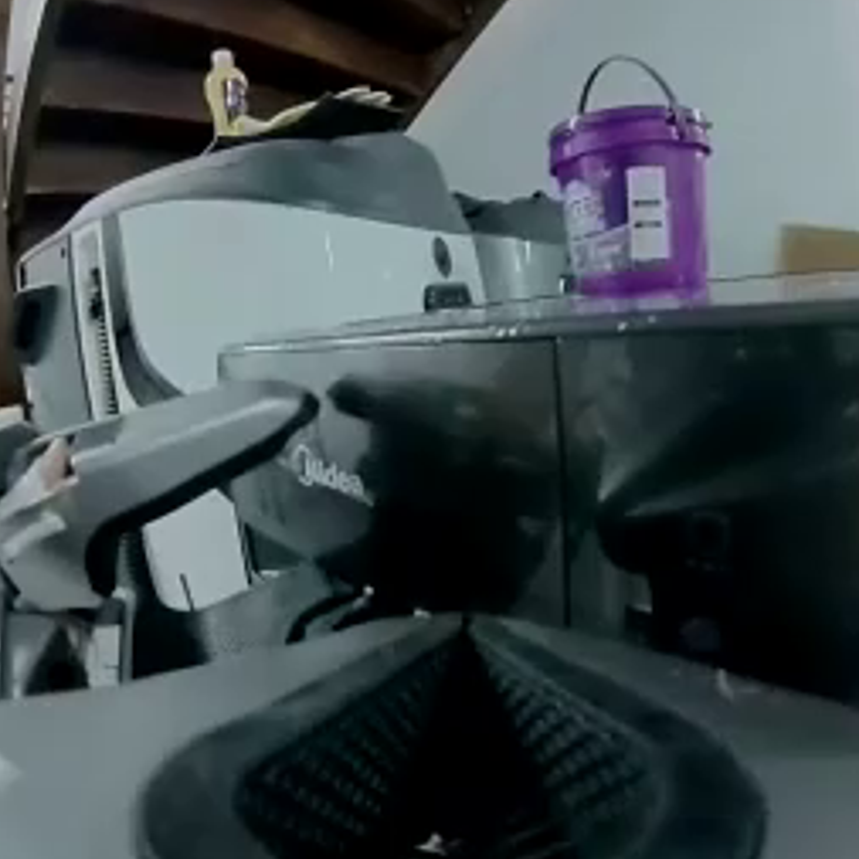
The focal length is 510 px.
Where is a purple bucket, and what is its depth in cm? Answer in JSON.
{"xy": [623, 164], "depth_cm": 43.7}
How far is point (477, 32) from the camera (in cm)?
155.4
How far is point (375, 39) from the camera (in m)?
1.506
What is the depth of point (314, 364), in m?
0.181
